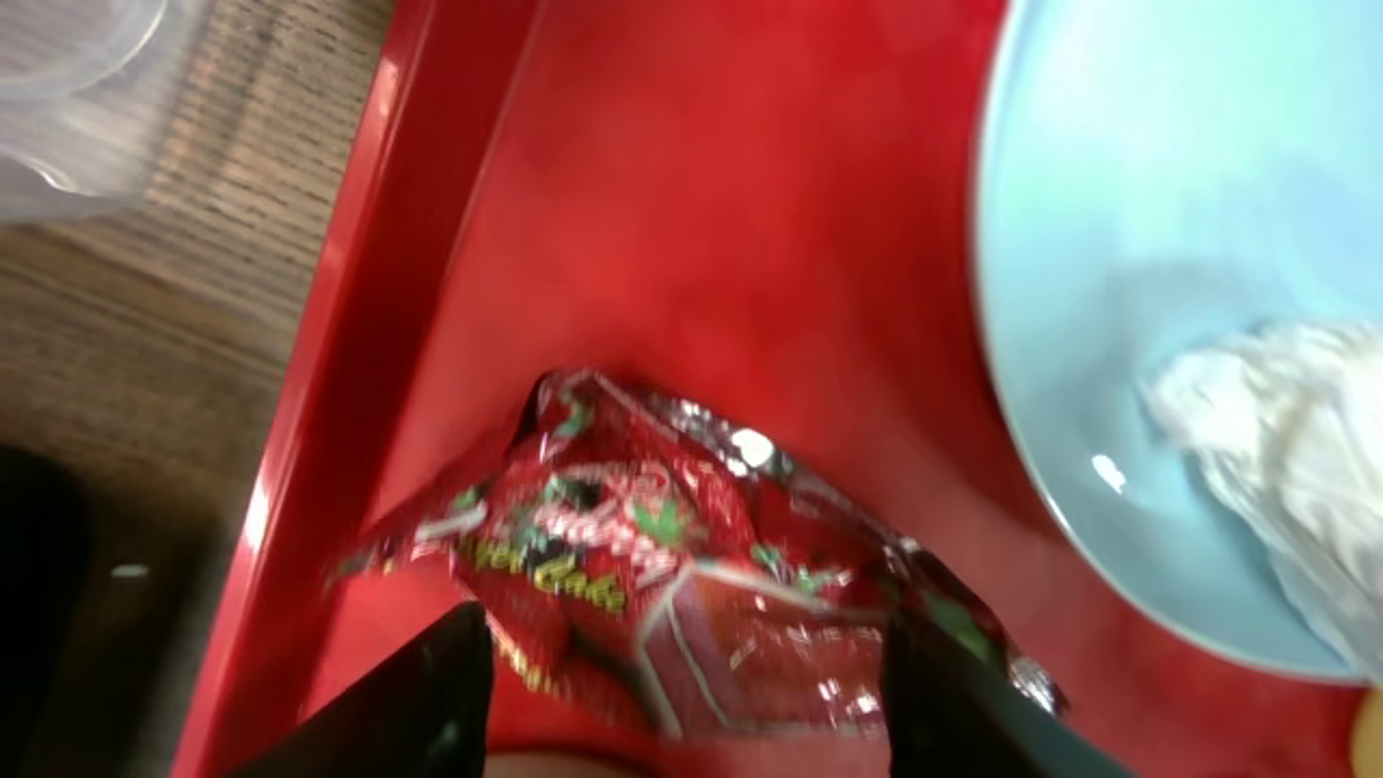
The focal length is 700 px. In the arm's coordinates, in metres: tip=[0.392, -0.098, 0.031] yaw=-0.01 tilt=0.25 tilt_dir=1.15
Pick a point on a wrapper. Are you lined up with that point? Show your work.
Wrapper: pixel (688, 582)
Spot straight below the gripper: (675, 573)
Offset right in the picture ≈ 0.002 m
Offset up in the picture ≈ -0.002 m
Picture right, in the arm's axes = (cos(yaw), sin(yaw)) = (cos(-0.01), sin(-0.01)) = (1.000, -0.010)
Picture up, in the arm's axes = (-sin(yaw), cos(yaw)) = (0.010, 1.000)
Move = offset right · picture right + offset up · picture up = 0.002 · (1.000, -0.010) + (-0.002) · (0.010, 1.000) = (0.002, -0.002) m
Target = tip + move = (0.392, -0.098) + (0.002, -0.002) = (0.394, -0.100) m
Length of the move = √(0.002² + (-0.002)²) = 0.003 m
Lined up (within 0.02 m)? 0.003 < 0.02, so yes
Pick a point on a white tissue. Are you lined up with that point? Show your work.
White tissue: pixel (1265, 400)
Spot straight below the gripper: (675, 573)
Offset right in the picture ≈ 0.095 m
Offset up in the picture ≈ 0.029 m
Picture right, in the arm's axes = (cos(yaw), sin(yaw)) = (cos(-0.01), sin(-0.01)) = (1.000, -0.010)
Picture up, in the arm's axes = (-sin(yaw), cos(yaw)) = (0.010, 1.000)
Move = offset right · picture right + offset up · picture up = 0.095 · (1.000, -0.010) + 0.029 · (0.010, 1.000) = (0.095, 0.028) m
Target = tip + move = (0.392, -0.098) + (0.095, 0.028) = (0.487, -0.070) m
Length of the move = √(0.095² + 0.028²) = 0.099 m
Lined up (within 0.02 m)? 0.099 ≥ 0.02, so no
